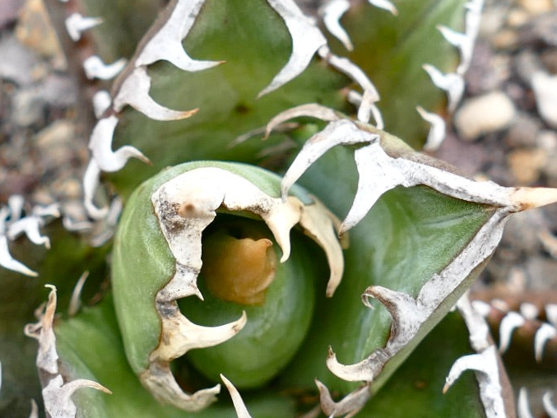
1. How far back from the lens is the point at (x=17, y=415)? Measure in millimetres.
271 mm.
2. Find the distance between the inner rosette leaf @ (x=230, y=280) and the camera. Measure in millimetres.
239 mm.
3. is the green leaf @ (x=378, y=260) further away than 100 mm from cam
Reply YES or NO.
YES.
